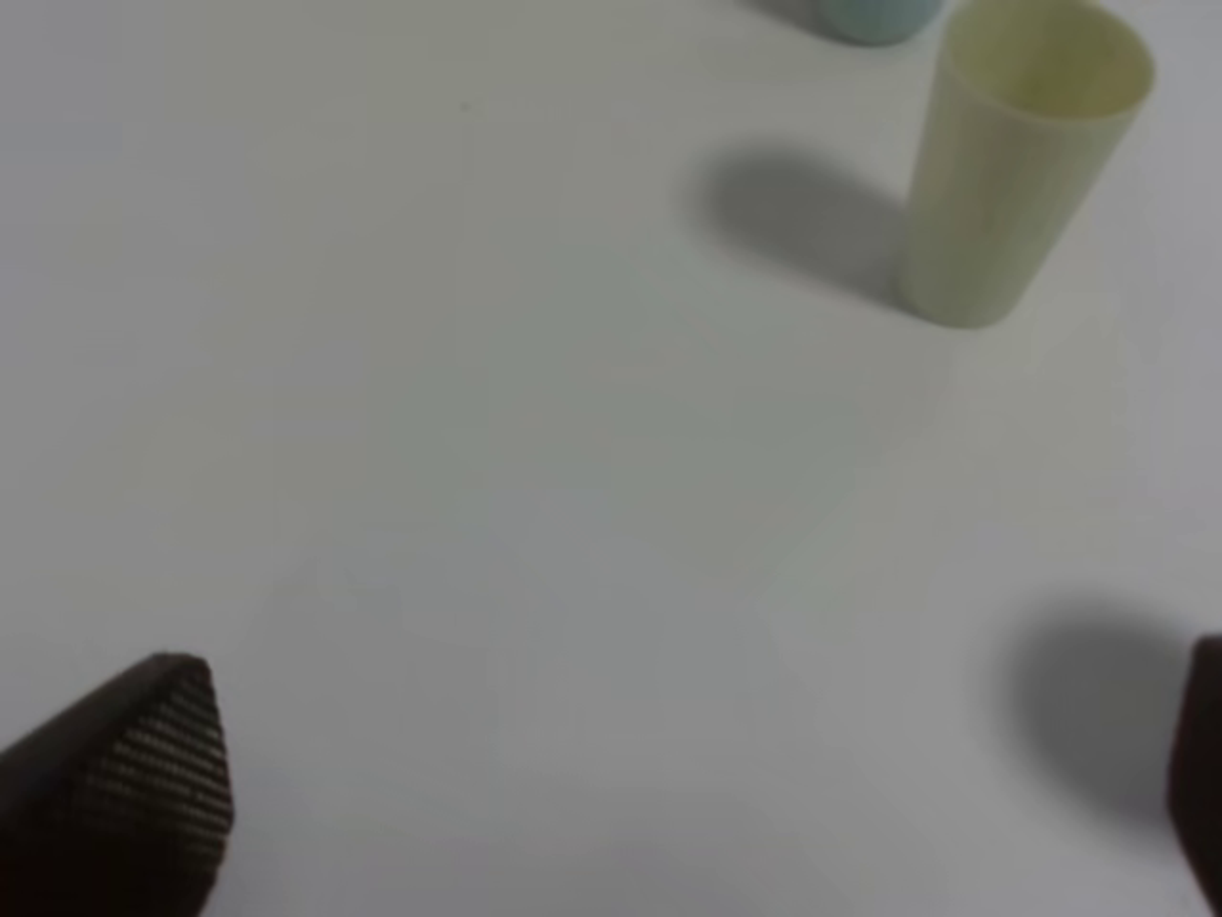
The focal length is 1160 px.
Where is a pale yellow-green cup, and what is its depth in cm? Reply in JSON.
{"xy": [1041, 85], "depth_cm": 36.3}
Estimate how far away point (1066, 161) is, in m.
0.33
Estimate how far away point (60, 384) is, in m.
0.37
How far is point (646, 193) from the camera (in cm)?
44.4
